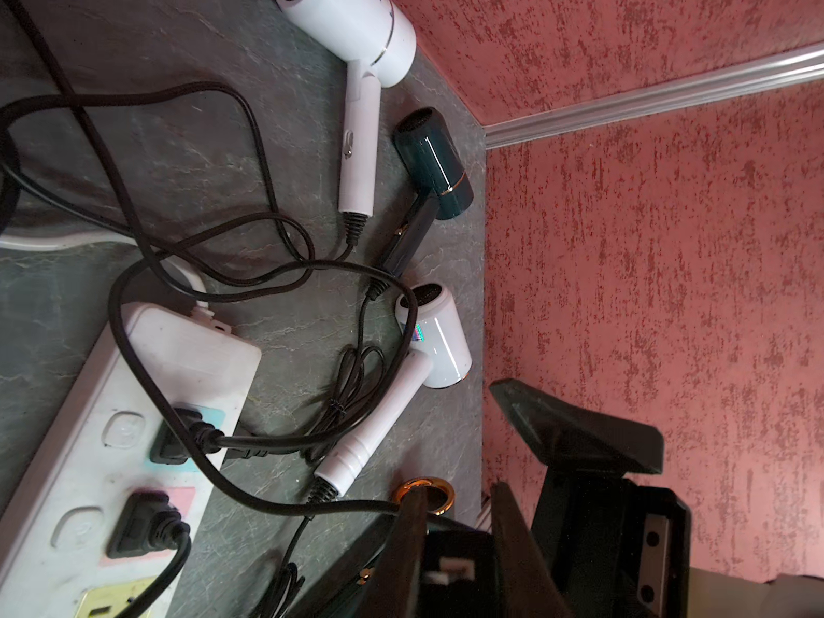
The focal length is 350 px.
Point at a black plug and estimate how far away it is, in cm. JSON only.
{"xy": [148, 525], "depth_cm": 17.1}
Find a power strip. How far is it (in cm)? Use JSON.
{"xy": [45, 571], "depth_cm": 15.5}
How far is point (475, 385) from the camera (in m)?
0.662
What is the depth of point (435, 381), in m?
0.435
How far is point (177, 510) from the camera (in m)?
0.181
